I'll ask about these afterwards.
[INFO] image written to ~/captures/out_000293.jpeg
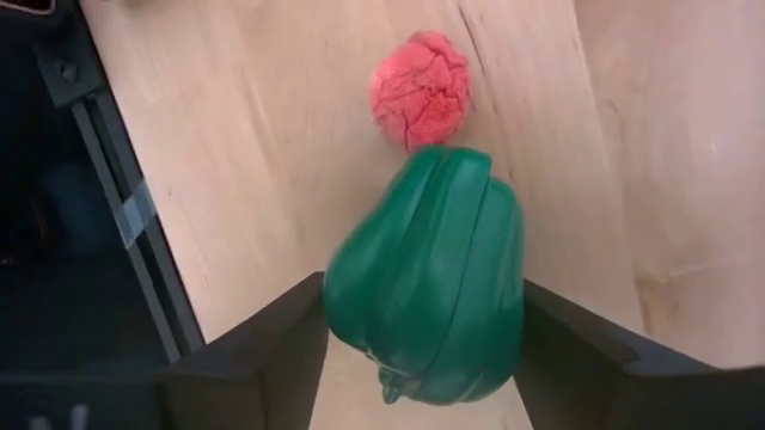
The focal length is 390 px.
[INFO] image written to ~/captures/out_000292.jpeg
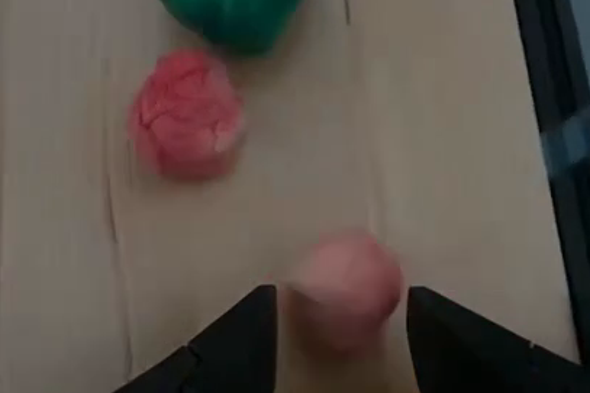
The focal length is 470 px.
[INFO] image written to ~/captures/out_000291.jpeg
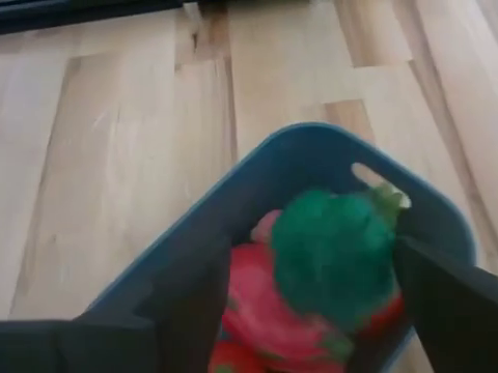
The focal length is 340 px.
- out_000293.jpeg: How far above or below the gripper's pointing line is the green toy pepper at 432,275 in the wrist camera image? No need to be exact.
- Up 2 cm
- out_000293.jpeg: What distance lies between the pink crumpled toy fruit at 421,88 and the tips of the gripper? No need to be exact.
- ~5 cm
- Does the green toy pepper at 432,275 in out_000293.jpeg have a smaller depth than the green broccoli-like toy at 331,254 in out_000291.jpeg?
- Yes
